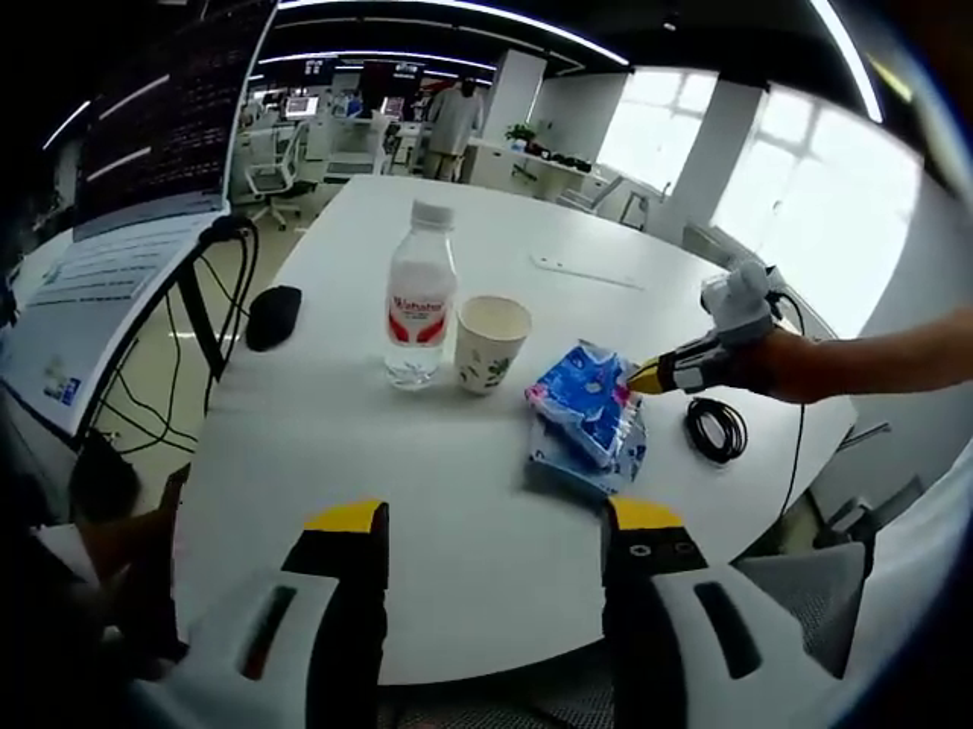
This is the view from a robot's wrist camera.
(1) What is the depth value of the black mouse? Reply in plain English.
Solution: From the viewpoint of this photo, the black mouse is 29.0 cm away.
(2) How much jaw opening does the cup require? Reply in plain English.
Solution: The estimated width of the cup is 5.6 cm.
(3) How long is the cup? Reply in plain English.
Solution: Taking its longest dimension, the cup measures about 9.6 cm.
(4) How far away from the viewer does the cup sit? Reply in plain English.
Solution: Relative to the camera, the cup sits at a depth of 26.9 cm.
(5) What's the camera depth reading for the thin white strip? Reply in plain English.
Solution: Seen from the camera, the thin white strip lies at a depth of 64.7 cm.
